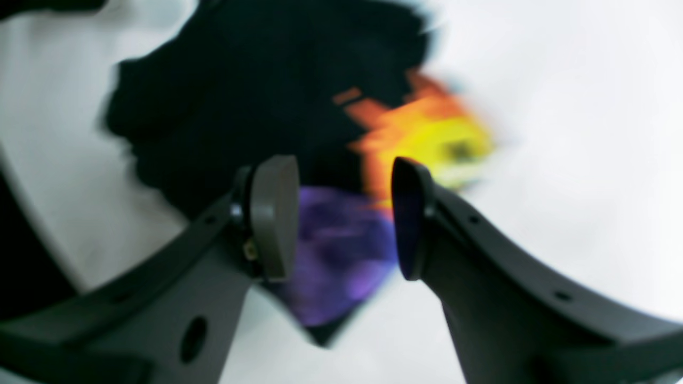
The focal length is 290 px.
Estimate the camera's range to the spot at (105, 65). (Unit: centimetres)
About 27.3 cm.
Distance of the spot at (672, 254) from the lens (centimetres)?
About 18.9 cm.
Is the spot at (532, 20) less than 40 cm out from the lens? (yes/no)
Yes.
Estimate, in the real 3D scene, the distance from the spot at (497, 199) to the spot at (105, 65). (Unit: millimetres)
About 362 mm.
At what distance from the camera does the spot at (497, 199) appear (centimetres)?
About 20.9 cm.
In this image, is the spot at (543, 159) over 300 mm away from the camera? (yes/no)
No.
